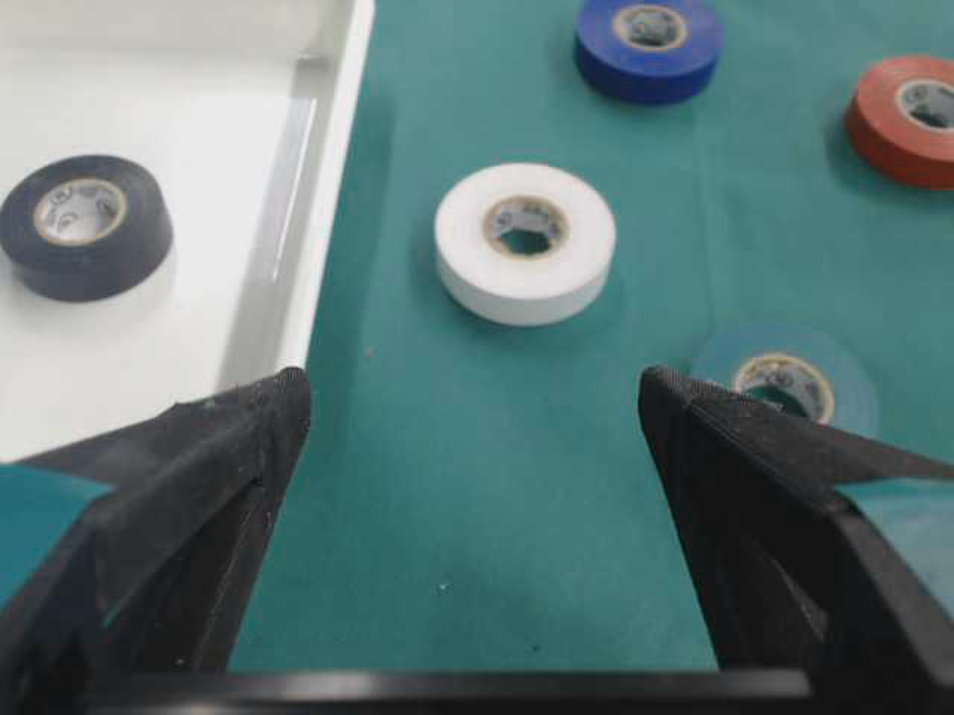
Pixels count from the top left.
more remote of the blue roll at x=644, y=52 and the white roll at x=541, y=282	blue roll
